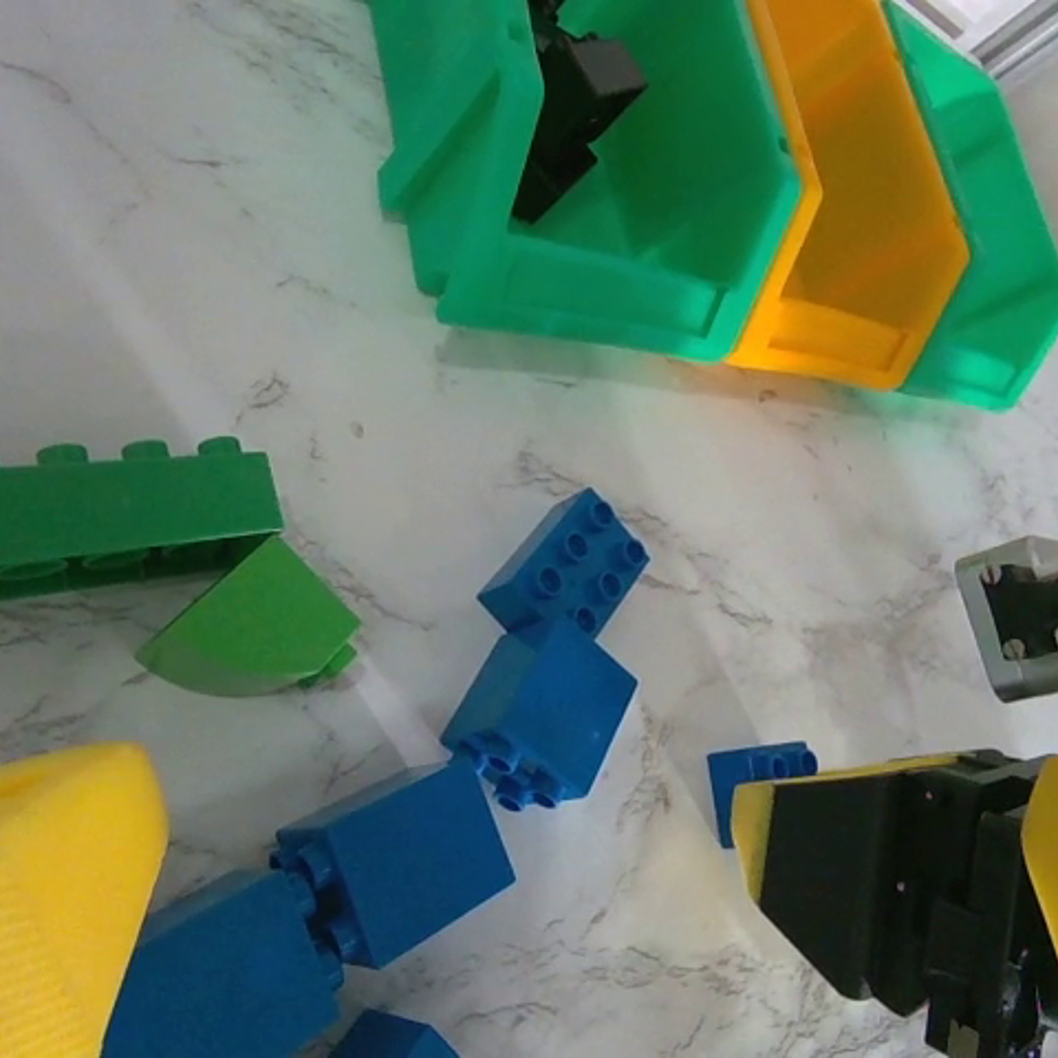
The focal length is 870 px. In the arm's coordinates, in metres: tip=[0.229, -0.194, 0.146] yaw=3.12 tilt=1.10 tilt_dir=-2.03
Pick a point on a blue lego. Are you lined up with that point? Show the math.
Blue lego: pixel (400, 858)
Spot straight below the gripper: (209, 845)
Offset right in the picture ≈ 0.031 m
Offset up in the picture ≈ -0.002 m
Picture right, in the arm's axes = (cos(yaw), sin(yaw)) = (cos(3.12), sin(3.12)) = (-1.000, 0.022)
Picture up, in the arm's axes = (-sin(yaw), cos(yaw)) = (-0.022, -1.000)
Move = offset right * picture right + offset up * picture up = 0.031 * (-1.000, 0.022) + (-0.002) * (-0.022, -1.000) = (-0.031, 0.003) m
Goal = tip + move = (0.229, -0.194) + (-0.031, 0.003) = (0.198, -0.191) m
Distance to move = sqrt((-0.031)^2 + 0.003^2) = 0.031 m
Lined up (within 0.02 m)? 0.031 >= 0.02, so no
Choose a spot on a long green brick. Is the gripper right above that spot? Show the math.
Long green brick: pixel (67, 523)
Spot straight below the gripper: (209, 845)
Offset right in the picture ≈ -0.047 m
Offset up in the picture ≈ 0.055 m
Picture right, in the arm's axes = (cos(yaw), sin(yaw)) = (cos(3.12), sin(3.12)) = (-1.000, 0.022)
Picture up, in the arm's axes = (-sin(yaw), cos(yaw)) = (-0.022, -1.000)
Move = offset right * picture right + offset up * picture up = -0.047 * (-1.000, 0.022) + 0.055 * (-0.022, -1.000) = (0.046, -0.056) m
Goal = tip + move = (0.229, -0.194) + (0.046, -0.056) = (0.275, -0.250) m
Distance to move = sqrt(0.046^2 + (-0.056)^2) = 0.072 m
Lined up (within 0.02 m)? 0.072 >= 0.02, so no
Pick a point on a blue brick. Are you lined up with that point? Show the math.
Blue brick: pixel (576, 567)
Spot straight below the gripper: (209, 845)
Offset right in the picture ≈ 0.086 m
Offset up in the picture ≈ 0.082 m
Picture right, in the arm's axes = (cos(yaw), sin(yaw)) = (cos(3.12), sin(3.12)) = (-1.000, 0.022)
Picture up, in the arm's axes = (-sin(yaw), cos(yaw)) = (-0.022, -1.000)
Move = offset right * picture right + offset up * picture up = 0.086 * (-1.000, 0.022) + 0.082 * (-0.022, -1.000) = (-0.088, -0.080) m
Goal = tip + move = (0.229, -0.194) + (-0.088, -0.080) = (0.141, -0.274) m
Distance to move = sqrt((-0.088)^2 + (-0.080)^2) = 0.119 m
Lined up (within 0.02 m)? 0.119 >= 0.02, so no
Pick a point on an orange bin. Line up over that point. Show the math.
Orange bin: pixel (869, 263)
Spot straight below the gripper: (209, 845)
Offset right in the picture ≈ 0.234 m
Offset up in the picture ≈ 0.263 m
Picture right, in the arm's axes = (cos(yaw), sin(yaw)) = (cos(3.12), sin(3.12)) = (-1.000, 0.022)
Picture up, in the arm's axes = (-sin(yaw), cos(yaw)) = (-0.022, -1.000)
Move = offset right * picture right + offset up * picture up = 0.234 * (-1.000, 0.022) + 0.263 * (-0.022, -1.000) = (-0.240, -0.258) m
Goal = tip + move = (0.229, -0.194) + (-0.240, -0.258) = (-0.011, -0.452) m
Distance to move = sqrt((-0.240)^2 + (-0.258)^2) = 0.352 m
Lined up to begin with (within 0.02 m)? 0.352 >= 0.02, so no
